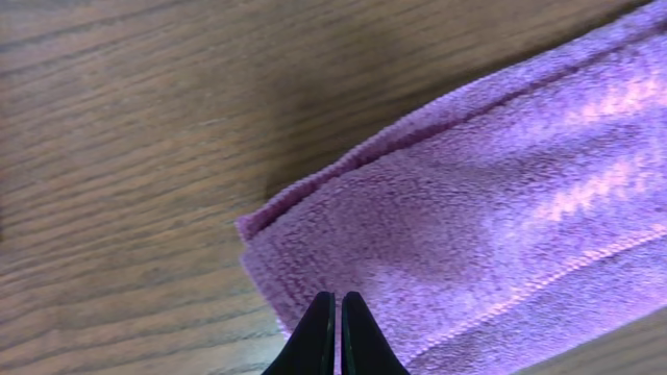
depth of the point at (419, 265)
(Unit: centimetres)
Depth: 12.4 centimetres.

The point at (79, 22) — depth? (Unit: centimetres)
Around 16.6 centimetres.

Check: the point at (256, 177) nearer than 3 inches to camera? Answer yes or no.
no

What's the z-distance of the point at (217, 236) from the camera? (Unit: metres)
I'd estimate 0.154 metres.

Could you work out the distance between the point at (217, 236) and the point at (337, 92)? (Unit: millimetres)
Roughly 86 millimetres.

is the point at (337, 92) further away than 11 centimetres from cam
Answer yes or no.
yes

